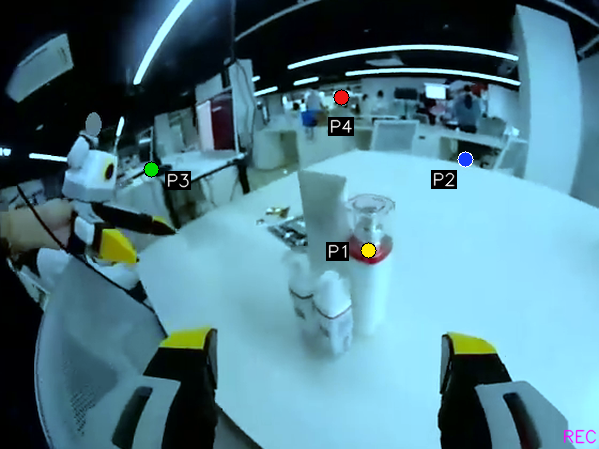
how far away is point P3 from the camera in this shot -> 1190 millimeters.
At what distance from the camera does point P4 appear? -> 4914 millimeters.
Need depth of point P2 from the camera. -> 2686 millimeters.
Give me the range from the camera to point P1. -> 186 millimeters.
